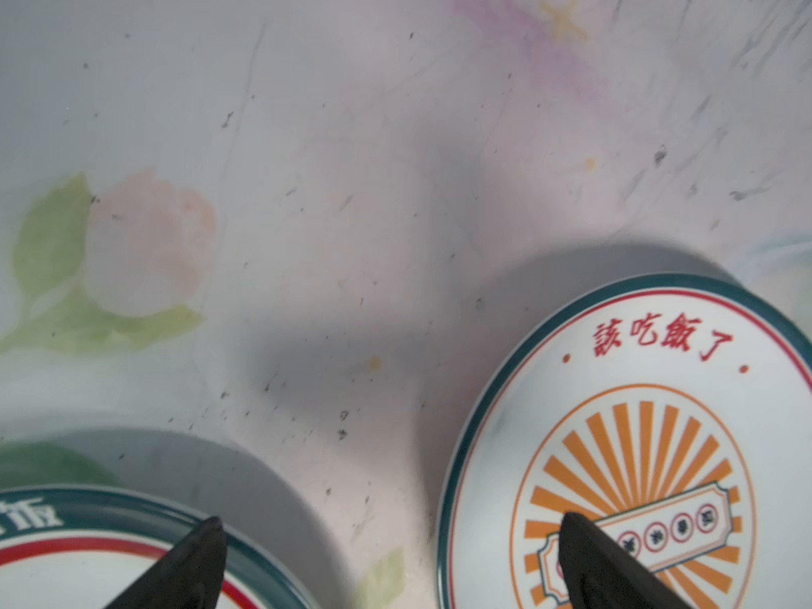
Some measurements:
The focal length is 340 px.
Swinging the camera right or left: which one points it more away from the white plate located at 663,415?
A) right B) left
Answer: B)
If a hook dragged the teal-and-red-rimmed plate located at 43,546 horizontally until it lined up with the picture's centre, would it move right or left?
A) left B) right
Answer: B)
